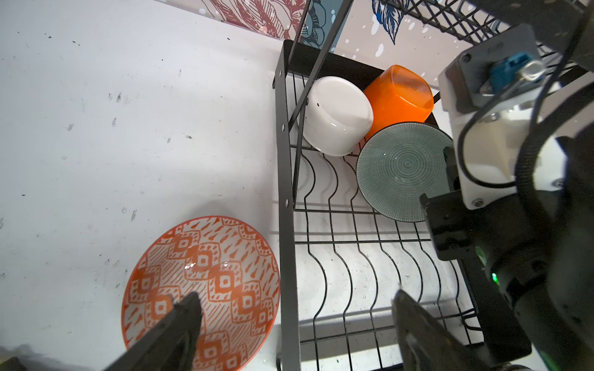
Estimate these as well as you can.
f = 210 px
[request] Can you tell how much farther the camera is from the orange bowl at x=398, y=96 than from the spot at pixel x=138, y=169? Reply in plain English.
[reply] Measured from the camera, the orange bowl at x=398, y=96 sits behind the spot at pixel x=138, y=169 by 6.3cm.
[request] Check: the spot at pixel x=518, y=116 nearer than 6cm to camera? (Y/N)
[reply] N.
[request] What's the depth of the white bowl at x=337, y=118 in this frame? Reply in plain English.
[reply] The white bowl at x=337, y=118 lies at roughly 27.6cm from the camera.
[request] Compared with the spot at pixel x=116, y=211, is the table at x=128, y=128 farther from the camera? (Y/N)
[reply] Y.
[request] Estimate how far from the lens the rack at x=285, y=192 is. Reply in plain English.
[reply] From the lens, the rack at x=285, y=192 is about 23.5cm away.
